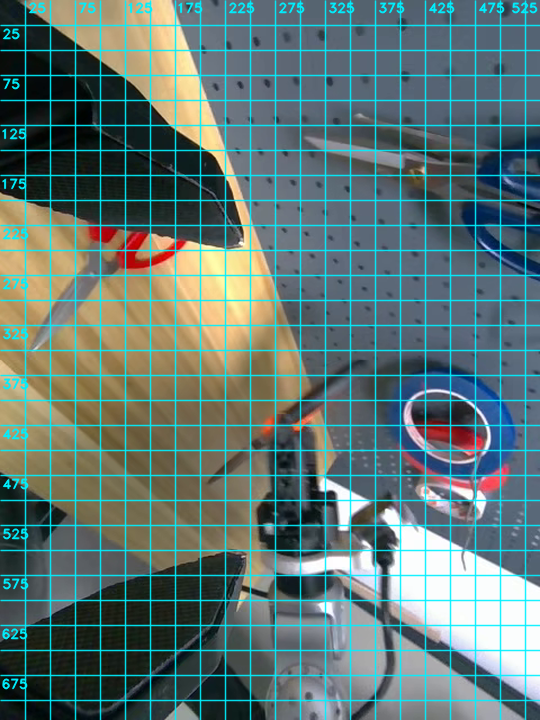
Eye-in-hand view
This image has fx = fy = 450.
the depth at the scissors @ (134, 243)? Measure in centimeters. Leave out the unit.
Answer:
32.7
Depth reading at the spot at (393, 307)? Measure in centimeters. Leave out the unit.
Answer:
38.8
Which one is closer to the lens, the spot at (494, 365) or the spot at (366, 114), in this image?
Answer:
spot at (366, 114)
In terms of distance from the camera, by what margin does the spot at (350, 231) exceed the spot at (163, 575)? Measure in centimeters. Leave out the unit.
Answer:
25.7
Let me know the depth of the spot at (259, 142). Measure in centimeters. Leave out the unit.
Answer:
34.0
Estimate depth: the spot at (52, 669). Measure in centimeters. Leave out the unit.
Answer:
6.4
